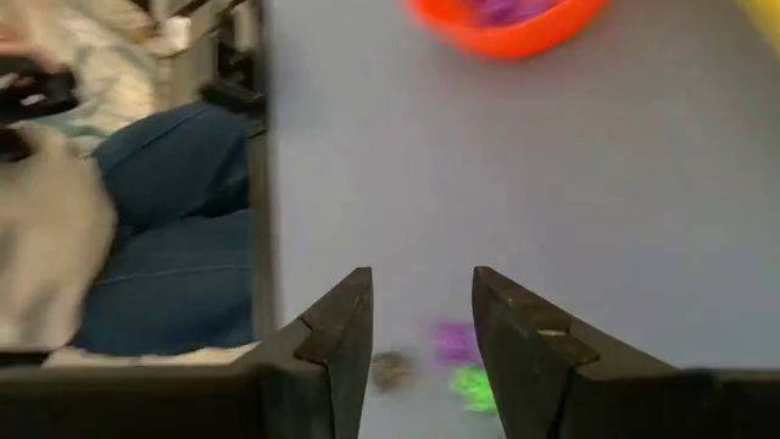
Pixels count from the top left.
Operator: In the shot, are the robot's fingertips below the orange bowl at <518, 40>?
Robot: yes
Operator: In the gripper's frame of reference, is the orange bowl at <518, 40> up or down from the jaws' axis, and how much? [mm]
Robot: 70 millimetres up
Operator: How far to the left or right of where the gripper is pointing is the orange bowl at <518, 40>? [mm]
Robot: 54 millimetres right
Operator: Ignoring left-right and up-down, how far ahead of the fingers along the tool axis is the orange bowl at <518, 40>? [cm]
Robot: 11.6 centimetres
